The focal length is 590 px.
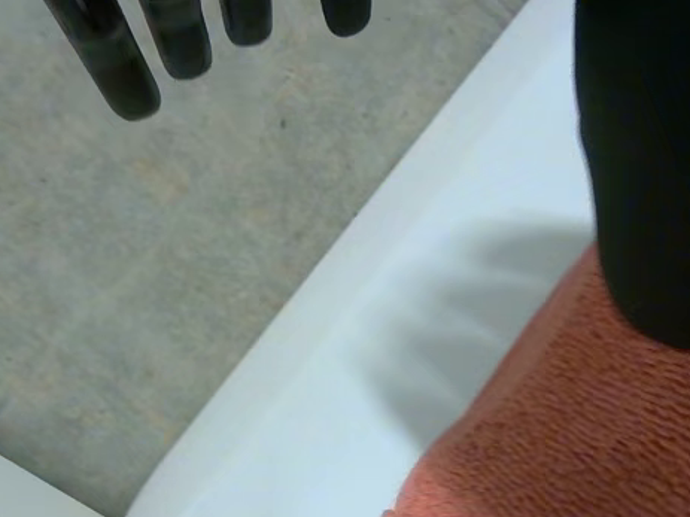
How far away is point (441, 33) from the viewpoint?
0.510 metres

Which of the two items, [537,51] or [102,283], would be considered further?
[102,283]

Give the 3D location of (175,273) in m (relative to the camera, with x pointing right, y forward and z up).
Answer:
(-0.144, 0.500, -0.012)

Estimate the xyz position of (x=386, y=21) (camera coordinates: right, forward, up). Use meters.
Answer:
(0.036, 0.500, 0.207)

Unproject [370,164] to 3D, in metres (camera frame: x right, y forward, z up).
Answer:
(0.023, 0.516, 0.084)

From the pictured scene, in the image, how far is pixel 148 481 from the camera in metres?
0.515

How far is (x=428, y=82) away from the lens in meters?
0.515

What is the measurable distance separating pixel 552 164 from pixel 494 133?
0.307 ft

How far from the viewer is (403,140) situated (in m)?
0.518

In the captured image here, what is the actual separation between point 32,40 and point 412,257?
1.145 feet

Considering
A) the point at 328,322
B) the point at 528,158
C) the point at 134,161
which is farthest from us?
the point at 134,161

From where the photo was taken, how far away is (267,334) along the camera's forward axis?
50.3cm

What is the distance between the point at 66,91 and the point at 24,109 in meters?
0.035

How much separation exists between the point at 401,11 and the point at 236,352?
332 mm

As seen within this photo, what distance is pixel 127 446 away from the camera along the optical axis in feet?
1.688

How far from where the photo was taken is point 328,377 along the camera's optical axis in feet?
1.068

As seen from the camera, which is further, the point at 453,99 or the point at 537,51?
the point at 453,99

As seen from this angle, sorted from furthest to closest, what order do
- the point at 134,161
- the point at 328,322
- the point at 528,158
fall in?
the point at 134,161
the point at 328,322
the point at 528,158

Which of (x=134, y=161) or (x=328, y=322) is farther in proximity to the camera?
(x=134, y=161)

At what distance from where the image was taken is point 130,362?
504 millimetres

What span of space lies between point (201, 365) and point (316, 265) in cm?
13.2

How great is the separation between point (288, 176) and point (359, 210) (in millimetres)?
70

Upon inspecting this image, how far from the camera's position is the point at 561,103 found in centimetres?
31.1
